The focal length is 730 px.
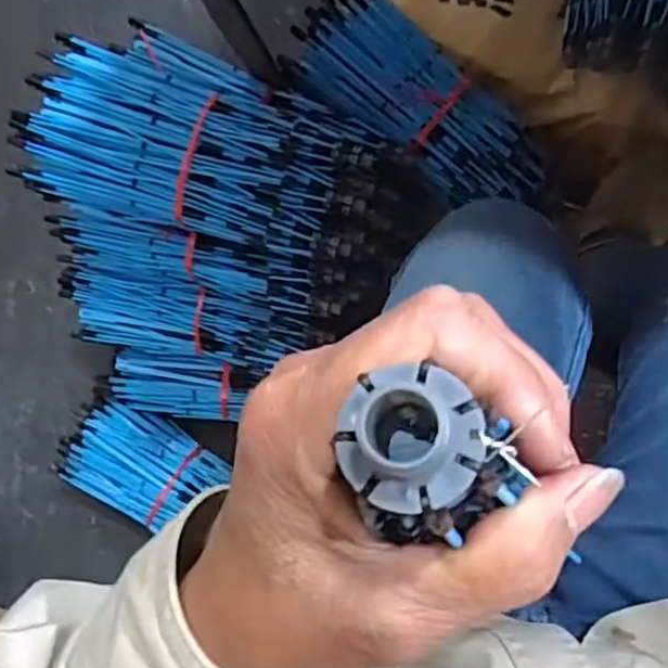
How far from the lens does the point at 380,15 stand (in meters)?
0.756

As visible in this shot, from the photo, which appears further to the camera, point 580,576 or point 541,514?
point 580,576

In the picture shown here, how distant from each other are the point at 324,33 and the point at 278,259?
22.9 cm

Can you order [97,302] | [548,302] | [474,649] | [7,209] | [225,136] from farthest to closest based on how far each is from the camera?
[7,209], [97,302], [225,136], [548,302], [474,649]

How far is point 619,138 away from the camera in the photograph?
0.787 meters

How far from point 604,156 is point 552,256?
0.434 meters

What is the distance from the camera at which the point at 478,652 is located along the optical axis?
1.051 feet

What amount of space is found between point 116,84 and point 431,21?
0.341 metres

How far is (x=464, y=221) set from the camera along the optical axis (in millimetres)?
455

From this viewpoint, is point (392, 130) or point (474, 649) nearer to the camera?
point (474, 649)

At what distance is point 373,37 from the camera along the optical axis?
74.5cm

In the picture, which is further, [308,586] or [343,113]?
[343,113]

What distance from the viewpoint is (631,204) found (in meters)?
0.770

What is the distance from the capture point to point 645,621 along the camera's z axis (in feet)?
1.231

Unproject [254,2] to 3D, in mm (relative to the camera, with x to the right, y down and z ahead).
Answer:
(-109, -454, 1018)

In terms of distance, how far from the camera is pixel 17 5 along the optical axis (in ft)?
3.476

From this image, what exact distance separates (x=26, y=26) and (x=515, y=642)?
1.071 m

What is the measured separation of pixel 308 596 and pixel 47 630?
11.8 cm

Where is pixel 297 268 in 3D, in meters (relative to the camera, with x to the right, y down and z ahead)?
(-0.036, -0.065, 0.735)

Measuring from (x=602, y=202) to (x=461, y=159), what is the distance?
0.164 meters

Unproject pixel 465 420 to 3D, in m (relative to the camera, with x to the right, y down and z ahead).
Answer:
(0.021, 0.014, 0.118)

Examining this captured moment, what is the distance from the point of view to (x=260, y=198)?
2.165ft

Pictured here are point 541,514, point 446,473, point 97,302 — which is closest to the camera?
point 446,473
